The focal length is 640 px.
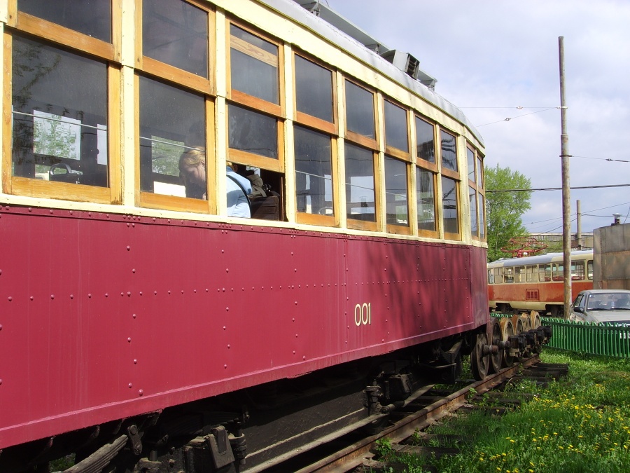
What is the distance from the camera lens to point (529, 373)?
9672 mm

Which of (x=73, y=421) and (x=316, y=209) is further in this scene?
(x=316, y=209)

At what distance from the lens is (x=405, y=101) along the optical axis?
5.74 m

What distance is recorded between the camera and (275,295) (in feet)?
12.6

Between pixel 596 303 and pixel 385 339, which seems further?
pixel 596 303

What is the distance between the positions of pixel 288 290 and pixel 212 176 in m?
0.92

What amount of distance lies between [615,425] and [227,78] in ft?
15.3

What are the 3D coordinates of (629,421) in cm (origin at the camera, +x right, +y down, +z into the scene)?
(290, 170, 585)

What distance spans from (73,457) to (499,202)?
4548 cm

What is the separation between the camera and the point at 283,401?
14.4 ft

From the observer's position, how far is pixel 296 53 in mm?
4199

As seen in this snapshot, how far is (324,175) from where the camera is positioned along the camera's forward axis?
4.50 m

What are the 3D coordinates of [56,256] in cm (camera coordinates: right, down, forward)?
(-104, 8, 257)

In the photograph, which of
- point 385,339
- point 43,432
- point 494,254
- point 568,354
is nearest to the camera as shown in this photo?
point 43,432

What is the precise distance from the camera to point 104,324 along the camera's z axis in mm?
2748

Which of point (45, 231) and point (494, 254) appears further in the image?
point (494, 254)

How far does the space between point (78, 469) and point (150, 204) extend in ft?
4.01

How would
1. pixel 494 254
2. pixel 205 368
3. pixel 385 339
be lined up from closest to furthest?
1. pixel 205 368
2. pixel 385 339
3. pixel 494 254

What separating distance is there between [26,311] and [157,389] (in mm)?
783

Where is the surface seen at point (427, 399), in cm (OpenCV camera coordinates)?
(132, 192, 747)

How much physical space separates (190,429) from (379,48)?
402 centimetres

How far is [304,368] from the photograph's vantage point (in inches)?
160

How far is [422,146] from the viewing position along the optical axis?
20.1ft
